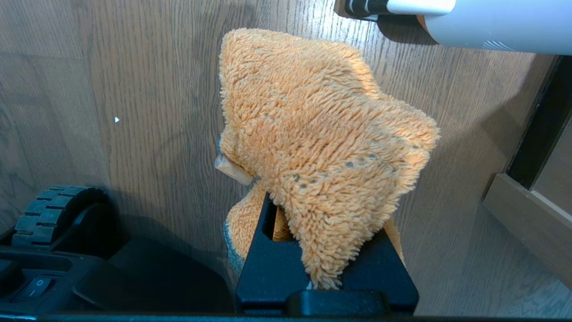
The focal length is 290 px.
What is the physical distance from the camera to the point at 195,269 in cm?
48.0

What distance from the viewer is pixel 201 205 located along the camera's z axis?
478mm

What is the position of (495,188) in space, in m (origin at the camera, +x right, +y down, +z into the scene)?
(0.329, 0.045, 0.441)

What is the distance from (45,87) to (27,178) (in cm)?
17.0

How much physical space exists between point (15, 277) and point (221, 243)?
10.83 inches

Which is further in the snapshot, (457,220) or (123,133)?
(457,220)

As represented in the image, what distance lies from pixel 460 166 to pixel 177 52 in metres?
0.45

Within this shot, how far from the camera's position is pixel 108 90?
40.5 cm

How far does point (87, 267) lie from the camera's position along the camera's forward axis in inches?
11.93

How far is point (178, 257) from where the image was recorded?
469 millimetres

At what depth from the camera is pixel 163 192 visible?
471mm

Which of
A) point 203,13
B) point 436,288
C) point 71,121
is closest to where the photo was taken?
point 203,13

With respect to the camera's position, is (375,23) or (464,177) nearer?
(375,23)

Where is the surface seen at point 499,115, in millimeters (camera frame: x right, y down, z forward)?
(312, -65, 411)

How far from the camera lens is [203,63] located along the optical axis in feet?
1.26

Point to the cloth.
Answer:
(317, 138)

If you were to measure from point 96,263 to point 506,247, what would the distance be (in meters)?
0.65

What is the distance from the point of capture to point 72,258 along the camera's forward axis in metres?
0.32
